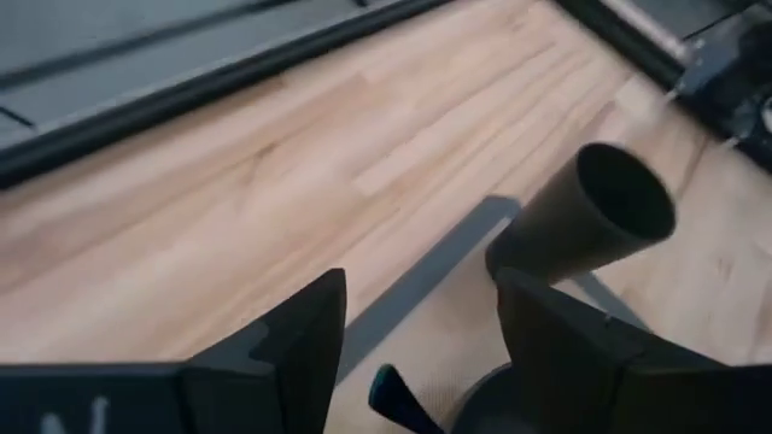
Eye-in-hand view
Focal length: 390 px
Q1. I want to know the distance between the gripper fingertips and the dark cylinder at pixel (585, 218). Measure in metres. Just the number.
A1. 0.168

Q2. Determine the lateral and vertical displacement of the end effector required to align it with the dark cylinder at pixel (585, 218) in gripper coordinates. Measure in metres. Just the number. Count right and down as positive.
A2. (0.109, 0.024)

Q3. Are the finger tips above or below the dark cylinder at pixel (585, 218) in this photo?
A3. below

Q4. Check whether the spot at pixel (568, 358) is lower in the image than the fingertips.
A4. yes

